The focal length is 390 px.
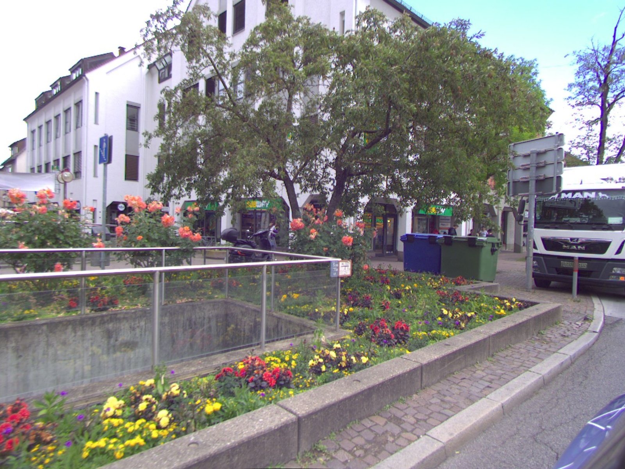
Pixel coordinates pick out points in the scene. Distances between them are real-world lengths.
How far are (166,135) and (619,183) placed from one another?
1048cm

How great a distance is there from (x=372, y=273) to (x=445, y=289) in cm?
168

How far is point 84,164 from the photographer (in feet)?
78.4

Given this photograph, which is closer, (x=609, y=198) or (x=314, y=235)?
(x=314, y=235)

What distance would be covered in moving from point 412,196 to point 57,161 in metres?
29.3

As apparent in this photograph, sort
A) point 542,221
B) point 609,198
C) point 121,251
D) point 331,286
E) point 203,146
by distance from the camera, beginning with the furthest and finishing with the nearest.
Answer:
point 609,198
point 542,221
point 203,146
point 331,286
point 121,251

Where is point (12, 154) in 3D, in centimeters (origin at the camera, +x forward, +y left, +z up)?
(4637, 3769, 969)

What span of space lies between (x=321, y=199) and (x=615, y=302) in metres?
6.91

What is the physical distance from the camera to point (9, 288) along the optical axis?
6.51 m

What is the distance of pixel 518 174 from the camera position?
1077 centimetres

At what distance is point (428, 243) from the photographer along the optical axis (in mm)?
10838

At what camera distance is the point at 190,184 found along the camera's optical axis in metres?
9.19

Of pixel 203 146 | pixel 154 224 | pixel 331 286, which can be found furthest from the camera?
pixel 203 146

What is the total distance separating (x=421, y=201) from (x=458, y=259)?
1843 millimetres

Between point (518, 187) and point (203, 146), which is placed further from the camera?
point (518, 187)

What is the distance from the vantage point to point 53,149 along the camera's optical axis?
29136mm

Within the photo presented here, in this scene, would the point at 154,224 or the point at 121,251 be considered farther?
the point at 154,224

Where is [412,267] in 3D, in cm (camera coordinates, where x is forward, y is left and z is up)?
(1036, -261, -85)

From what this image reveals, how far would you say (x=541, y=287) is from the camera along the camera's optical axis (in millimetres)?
10741

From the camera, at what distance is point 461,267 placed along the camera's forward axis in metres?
9.91

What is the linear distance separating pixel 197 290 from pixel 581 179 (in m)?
10.2

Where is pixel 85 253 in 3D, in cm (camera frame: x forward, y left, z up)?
(598, 362, -30)

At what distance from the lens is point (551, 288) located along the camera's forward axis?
1054cm
